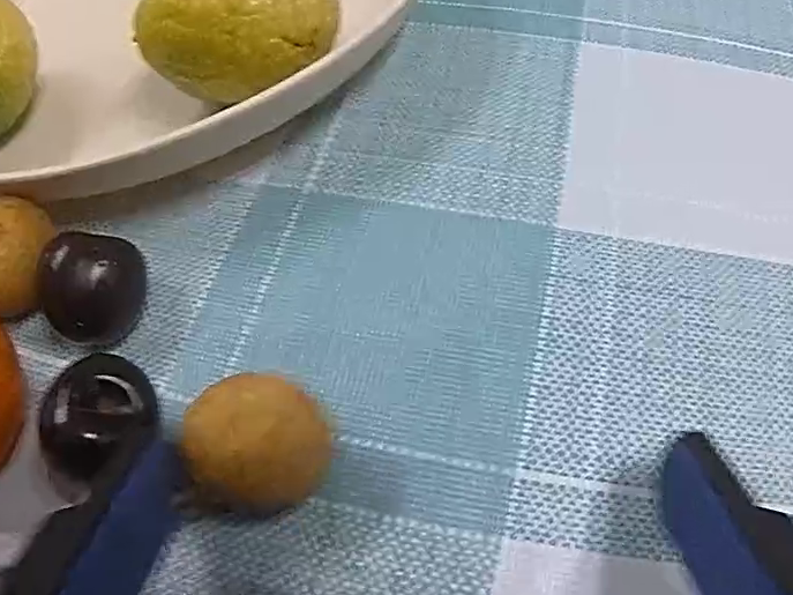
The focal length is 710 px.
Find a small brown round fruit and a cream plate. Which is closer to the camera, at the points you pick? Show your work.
Small brown round fruit: at (255, 438), depth ≈ 11.8 cm
Cream plate: at (107, 125), depth ≈ 20.1 cm
Compare the depths: 11.8 < 20.1
Closer: small brown round fruit
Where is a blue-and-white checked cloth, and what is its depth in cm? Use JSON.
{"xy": [704, 135], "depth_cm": 18.9}
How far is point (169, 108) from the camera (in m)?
0.204
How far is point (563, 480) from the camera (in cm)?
13.3
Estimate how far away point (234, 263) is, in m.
0.169
